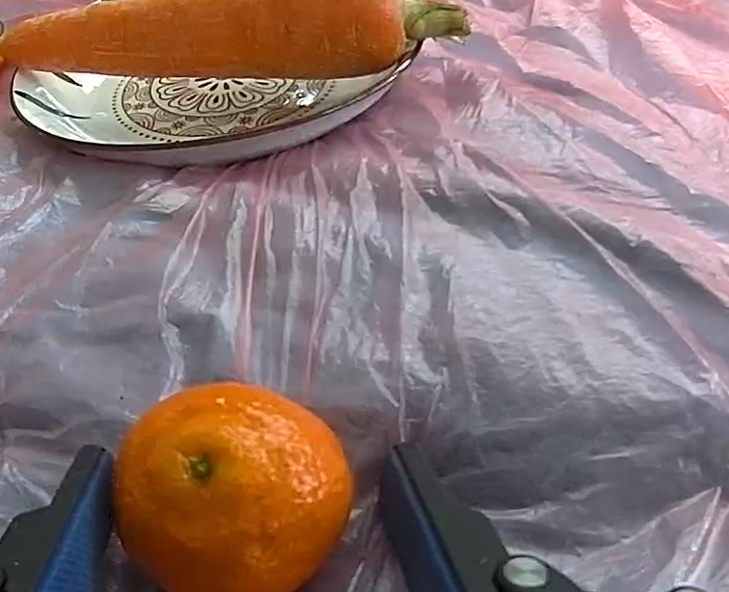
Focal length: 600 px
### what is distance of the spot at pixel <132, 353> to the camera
13.8 cm.

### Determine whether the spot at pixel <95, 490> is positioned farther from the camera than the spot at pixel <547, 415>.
No.

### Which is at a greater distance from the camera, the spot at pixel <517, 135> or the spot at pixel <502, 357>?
The spot at pixel <517, 135>.

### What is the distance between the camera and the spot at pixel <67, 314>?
14.5 cm.

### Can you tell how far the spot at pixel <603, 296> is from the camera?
14.5 cm.

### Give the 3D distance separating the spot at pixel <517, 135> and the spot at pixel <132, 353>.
14.5 cm.

